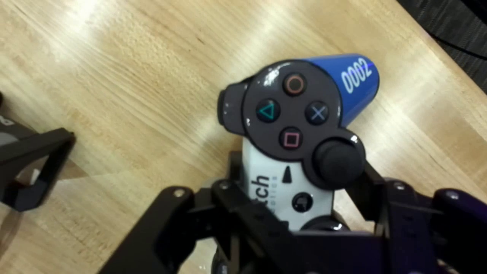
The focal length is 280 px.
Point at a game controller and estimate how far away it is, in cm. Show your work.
Location: (290, 107)
Opposite edges: (286, 60), (333, 198)
Apparent span = sqrt((333 - 286)^2 + (198 - 60)^2) = 146 px
Actual span: about 7.1 cm
Distance from the camera = focal length * actual span / apparent span = 280 * 7.1 / 146 = 13.6 cm
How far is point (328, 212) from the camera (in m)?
0.140
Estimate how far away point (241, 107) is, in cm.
13.2
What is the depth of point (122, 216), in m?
0.207
